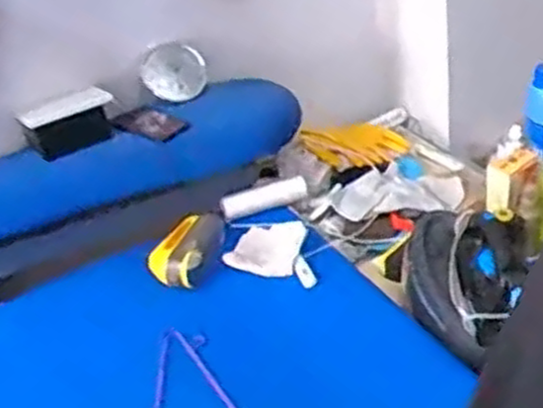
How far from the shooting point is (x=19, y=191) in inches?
52.72

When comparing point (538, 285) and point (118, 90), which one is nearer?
point (538, 285)

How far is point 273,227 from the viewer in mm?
1354

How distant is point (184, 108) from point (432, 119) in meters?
0.62

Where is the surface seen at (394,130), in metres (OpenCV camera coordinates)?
(0.277, -0.165, 1.722)

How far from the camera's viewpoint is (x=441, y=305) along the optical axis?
1.19m

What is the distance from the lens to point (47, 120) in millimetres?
1345

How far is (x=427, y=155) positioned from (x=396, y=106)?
0.16 metres

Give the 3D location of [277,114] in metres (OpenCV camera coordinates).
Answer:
(0.012, -0.163, 1.402)

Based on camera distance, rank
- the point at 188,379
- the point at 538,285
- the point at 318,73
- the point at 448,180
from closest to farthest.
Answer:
the point at 538,285 → the point at 188,379 → the point at 448,180 → the point at 318,73

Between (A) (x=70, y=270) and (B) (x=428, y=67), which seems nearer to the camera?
(A) (x=70, y=270)

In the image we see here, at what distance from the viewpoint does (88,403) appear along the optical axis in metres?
1.45

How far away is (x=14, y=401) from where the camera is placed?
143.1 centimetres

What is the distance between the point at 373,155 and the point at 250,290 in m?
0.42

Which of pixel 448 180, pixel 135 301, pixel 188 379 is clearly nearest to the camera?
pixel 188 379

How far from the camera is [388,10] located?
1591 mm

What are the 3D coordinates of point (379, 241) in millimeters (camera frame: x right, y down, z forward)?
(197, 68, 1405)

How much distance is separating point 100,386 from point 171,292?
215 millimetres

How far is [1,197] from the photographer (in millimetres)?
1339

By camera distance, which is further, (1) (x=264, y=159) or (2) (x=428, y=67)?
(2) (x=428, y=67)

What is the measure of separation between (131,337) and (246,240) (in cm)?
25.7

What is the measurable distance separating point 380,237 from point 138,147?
0.46m

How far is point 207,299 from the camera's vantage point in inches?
53.99
